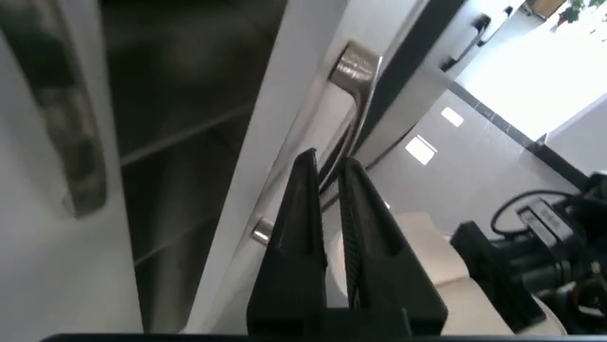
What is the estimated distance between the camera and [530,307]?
0.293 metres

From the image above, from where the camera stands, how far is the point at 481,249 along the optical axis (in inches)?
12.81

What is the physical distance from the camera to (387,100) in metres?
0.514

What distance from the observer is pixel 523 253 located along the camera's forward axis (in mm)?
317

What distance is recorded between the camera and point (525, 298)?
0.296 m

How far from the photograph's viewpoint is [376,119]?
551mm
